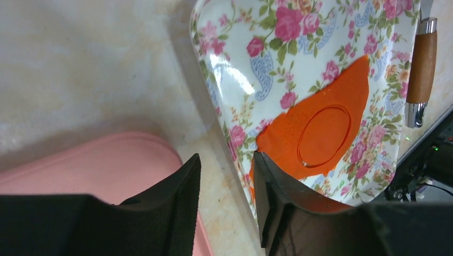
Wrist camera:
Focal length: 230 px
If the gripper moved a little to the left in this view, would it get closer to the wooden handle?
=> No
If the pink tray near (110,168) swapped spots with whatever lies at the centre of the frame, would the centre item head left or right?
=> Left
